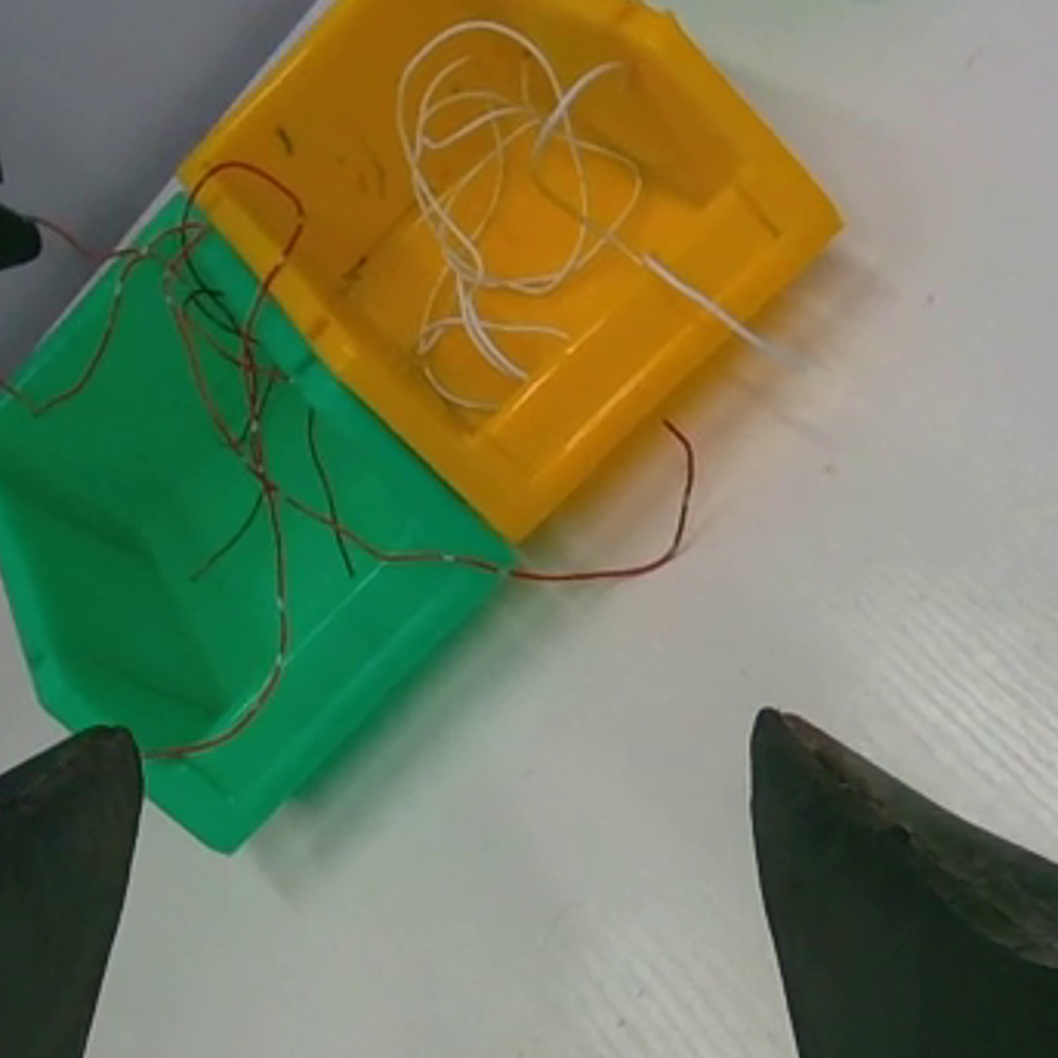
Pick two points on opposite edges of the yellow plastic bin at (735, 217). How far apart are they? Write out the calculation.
Real span ≈ 12.0 cm
Edges: (333, 370), (677, 25)
Span in pixels = √((677 - 333)² + (370 - 25)²) = 487 px
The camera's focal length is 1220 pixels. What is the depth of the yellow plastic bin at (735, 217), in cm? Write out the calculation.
Depth = focal length · real span / span in pixels = 1220 · 12.0 / 487 = 30.1 cm
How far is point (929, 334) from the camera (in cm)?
30.6
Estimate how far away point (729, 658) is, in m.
0.304
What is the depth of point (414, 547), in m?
0.325
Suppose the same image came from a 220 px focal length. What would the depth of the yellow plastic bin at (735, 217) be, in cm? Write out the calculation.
Depth = focal length · real span / span in pixels = 220 · 12.0 / 487 = 5.4 cm
